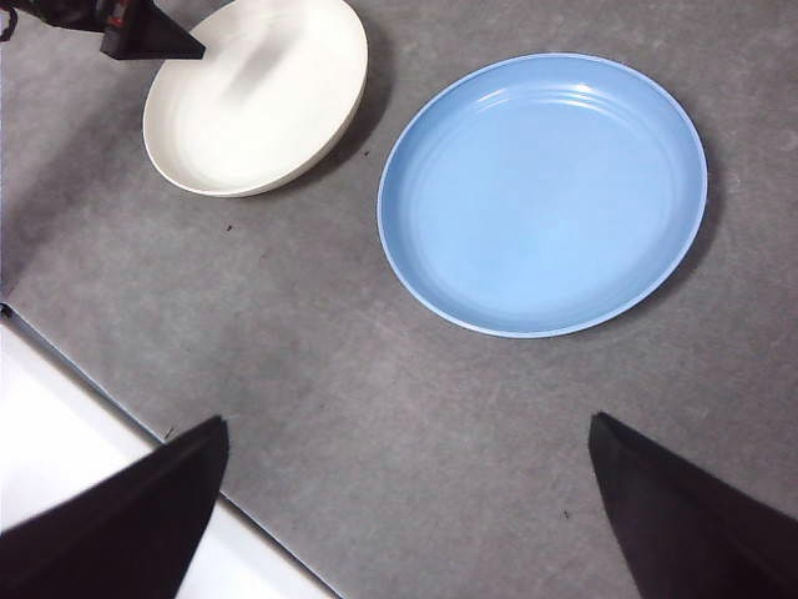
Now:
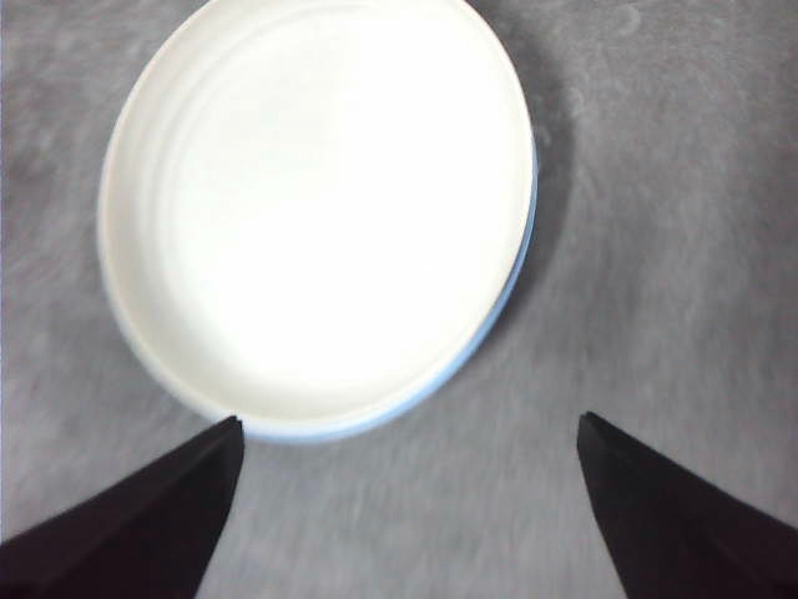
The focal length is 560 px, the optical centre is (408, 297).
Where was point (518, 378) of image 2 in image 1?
[636, 351]
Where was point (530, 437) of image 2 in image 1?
[634, 391]
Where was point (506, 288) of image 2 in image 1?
[654, 285]
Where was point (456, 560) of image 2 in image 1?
[554, 456]
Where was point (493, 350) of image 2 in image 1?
[623, 327]
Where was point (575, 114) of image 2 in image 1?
[733, 190]
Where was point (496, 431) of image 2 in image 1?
[610, 380]
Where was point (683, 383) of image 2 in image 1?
[756, 387]
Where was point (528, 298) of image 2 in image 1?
[660, 301]
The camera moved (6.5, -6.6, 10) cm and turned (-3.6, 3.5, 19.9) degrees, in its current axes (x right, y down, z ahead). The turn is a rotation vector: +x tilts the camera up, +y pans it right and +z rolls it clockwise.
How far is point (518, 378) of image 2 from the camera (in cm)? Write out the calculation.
Match in image 1: (636, 351)
Lens distortion: small
Corrected for the turn = (636, 351) rotated by (3.6, -3.5, -19.9) degrees = (596, 242)
Shift in y = 242 − 378 = -136 px
Pixels from centre = 242 − 297 = -55 px
Depth = (focal length × move down − pixels from centre × move ahead) / shift = (560 × (-6.6) − (-55) × 10) / (-136) = (-3696 − (-550)) / (-136) = -3146 / (-136) = 23.1 cm
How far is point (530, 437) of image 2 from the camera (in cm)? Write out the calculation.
Match in image 1: (634, 391)
Lens distortion: small
Corrected for the turn = (634, 391) rotated by (3.6, -3.5, -19.9) degrees = (607, 280)
Shift in y = 280 − 437 = -157 px
Pixels from centre = 280 − 297 = -17 px
Depth = (focal length × move down − pixels from centre × move ahead) / shift = (560 × (-6.6) − (-17) × 10) / (-157) = (-3696 − (-170)) / (-157) = -3526 / (-157) = 22.5 cm
